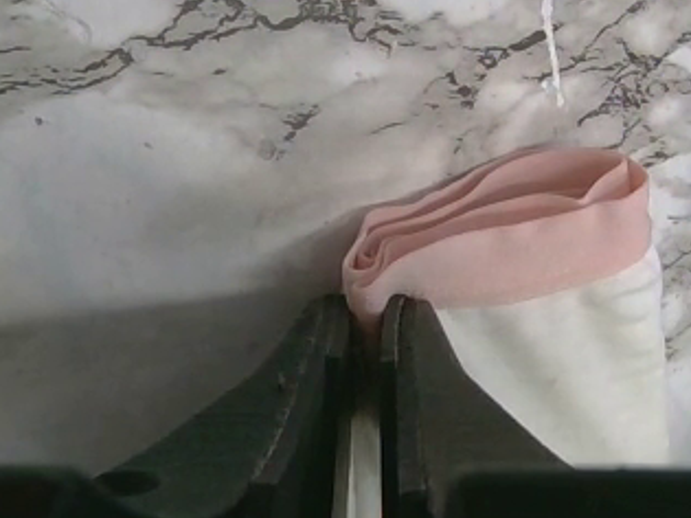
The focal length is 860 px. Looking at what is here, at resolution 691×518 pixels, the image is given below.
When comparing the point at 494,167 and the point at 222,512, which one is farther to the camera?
the point at 494,167

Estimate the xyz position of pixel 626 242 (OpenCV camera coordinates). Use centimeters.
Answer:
(5.6, -0.3, 16.7)

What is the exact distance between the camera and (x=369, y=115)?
14.6 cm

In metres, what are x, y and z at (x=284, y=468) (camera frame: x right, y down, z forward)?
(-0.006, 0.019, 0.081)

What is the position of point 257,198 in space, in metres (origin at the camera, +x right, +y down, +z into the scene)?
(-0.014, -0.010, 0.140)

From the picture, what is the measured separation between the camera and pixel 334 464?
5.21 inches

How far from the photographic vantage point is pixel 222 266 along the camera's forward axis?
14.1 centimetres

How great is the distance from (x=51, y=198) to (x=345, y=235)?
5.0cm

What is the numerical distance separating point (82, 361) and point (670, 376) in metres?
0.152

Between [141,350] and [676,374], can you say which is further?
[676,374]

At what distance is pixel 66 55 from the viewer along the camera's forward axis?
11.8 cm

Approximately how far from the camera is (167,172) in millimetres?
131

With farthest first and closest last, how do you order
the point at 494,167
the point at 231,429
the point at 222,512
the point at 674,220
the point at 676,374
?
the point at 676,374 > the point at 674,220 > the point at 494,167 > the point at 231,429 > the point at 222,512

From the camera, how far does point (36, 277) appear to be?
0.125m

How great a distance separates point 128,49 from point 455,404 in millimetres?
68

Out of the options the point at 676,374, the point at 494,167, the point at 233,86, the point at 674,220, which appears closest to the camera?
the point at 233,86

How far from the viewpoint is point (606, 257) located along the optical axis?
16.8 centimetres

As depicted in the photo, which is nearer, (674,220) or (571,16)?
(571,16)

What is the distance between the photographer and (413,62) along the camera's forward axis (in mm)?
148

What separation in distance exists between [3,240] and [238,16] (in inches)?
1.82

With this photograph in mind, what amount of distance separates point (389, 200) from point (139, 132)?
4.8 cm

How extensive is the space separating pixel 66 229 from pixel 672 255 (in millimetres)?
143

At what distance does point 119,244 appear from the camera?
5.13 inches
